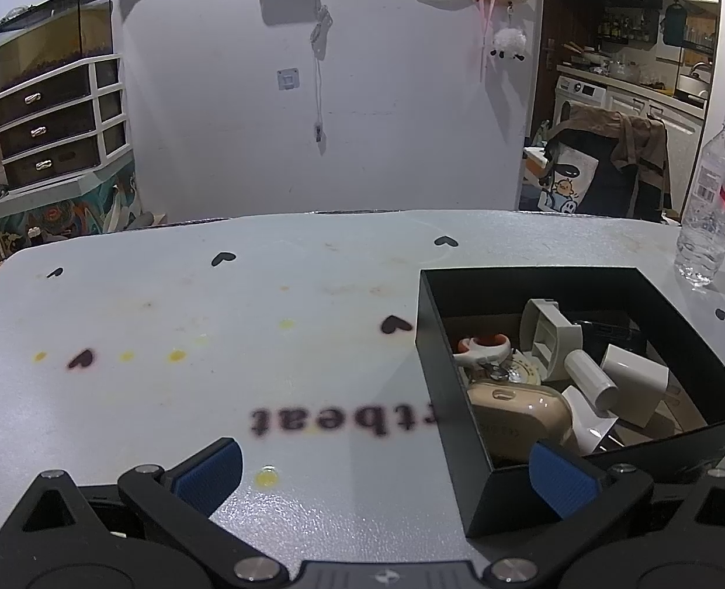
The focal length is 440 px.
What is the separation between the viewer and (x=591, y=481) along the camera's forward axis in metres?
0.087

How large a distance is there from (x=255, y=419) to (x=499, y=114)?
113.9 centimetres

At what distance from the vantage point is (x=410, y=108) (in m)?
1.124

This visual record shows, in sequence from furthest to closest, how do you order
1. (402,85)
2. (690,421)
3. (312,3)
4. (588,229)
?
(402,85), (312,3), (588,229), (690,421)

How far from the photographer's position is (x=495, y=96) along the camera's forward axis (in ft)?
3.630

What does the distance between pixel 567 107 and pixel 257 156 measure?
0.904 meters

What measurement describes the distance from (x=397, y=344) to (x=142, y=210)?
3.801 ft

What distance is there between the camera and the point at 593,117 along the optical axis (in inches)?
42.73

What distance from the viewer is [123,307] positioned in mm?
412

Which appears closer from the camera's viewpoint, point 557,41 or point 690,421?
point 690,421

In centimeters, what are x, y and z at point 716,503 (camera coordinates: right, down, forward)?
(7.5, 4.2, 6.2)

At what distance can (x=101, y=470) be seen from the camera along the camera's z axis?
0.813ft

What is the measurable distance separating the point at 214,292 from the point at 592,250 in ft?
1.481

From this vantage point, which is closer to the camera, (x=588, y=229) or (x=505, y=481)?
(x=505, y=481)

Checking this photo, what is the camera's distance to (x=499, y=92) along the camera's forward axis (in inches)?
43.25

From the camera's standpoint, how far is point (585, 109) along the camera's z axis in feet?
3.534

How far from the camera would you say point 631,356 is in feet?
0.878

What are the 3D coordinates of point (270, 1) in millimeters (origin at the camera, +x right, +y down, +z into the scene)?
(-245, -769, 935)

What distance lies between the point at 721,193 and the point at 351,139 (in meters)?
0.956

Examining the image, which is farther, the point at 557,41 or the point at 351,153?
the point at 557,41

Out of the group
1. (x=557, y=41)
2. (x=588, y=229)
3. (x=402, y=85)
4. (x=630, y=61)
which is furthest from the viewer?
(x=557, y=41)

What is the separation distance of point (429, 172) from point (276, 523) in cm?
114.1

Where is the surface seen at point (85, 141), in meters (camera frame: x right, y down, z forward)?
(-0.684, -0.396, 0.877)
